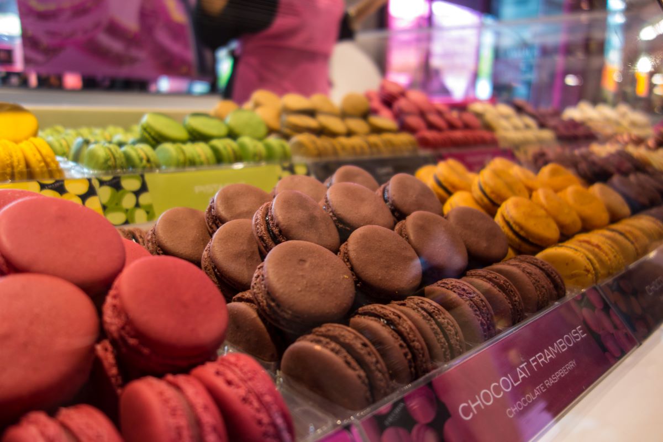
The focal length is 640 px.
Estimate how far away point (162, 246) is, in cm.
33.3
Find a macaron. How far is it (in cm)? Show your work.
Location: (163, 316)
Edge pixels: (104, 303), (225, 329)
Apparent size = √((225 − 104)² + (329 − 303)²) = 124 px
Real size ≈ 4.7 cm
Distance = focal length × real size ÷ apparent size = 640 × 4.7 ÷ 124 = 24.3 cm
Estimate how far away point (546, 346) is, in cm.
32.7
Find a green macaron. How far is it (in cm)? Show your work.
Location: (162, 129)
Edge pixels: (140, 125), (188, 136)
Apparent size = √((188 − 140)² + (136 − 125)²) = 49 px
Real size ≈ 4.0 cm
Distance = focal length × real size ÷ apparent size = 640 × 4.0 ÷ 49 = 52.2 cm
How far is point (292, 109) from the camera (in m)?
0.647
